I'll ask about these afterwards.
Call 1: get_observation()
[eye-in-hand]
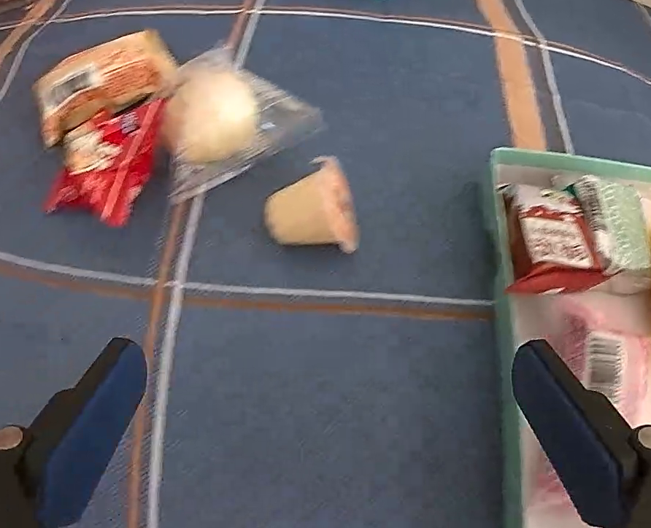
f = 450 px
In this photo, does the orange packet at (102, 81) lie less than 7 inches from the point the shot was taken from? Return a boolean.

False

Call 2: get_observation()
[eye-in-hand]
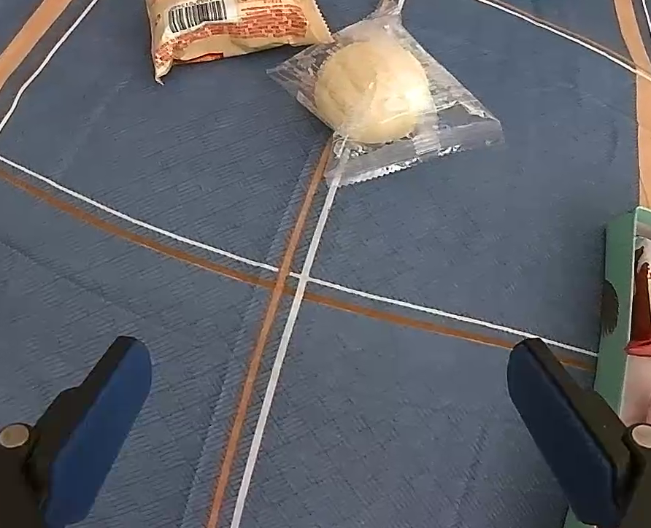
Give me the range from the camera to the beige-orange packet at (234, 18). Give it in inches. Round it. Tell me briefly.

The z-distance from the camera to the beige-orange packet at (234, 18) is 8 inches.

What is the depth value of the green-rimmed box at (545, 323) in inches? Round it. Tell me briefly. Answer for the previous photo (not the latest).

The green-rimmed box at (545, 323) is at a depth of 8 inches.

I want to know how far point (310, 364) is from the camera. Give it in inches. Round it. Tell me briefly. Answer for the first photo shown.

The range from the camera to point (310, 364) is 8 inches.

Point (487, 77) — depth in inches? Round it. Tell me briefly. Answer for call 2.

The camera sees point (487, 77) at a depth of 10 inches.

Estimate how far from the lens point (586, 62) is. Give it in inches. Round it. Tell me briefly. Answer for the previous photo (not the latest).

The depth of point (586, 62) is 12 inches.

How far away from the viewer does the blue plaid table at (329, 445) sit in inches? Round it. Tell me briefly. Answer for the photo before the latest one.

The camera is separated from the blue plaid table at (329, 445) by 7 inches.

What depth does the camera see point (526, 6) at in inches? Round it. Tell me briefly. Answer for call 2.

Measured from the camera, point (526, 6) is 11 inches away.

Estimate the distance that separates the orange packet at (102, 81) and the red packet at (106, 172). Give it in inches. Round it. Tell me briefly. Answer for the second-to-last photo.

Going straight from the orange packet at (102, 81) to the red packet at (106, 172) covers 3 inches.

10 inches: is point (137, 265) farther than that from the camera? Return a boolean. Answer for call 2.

False

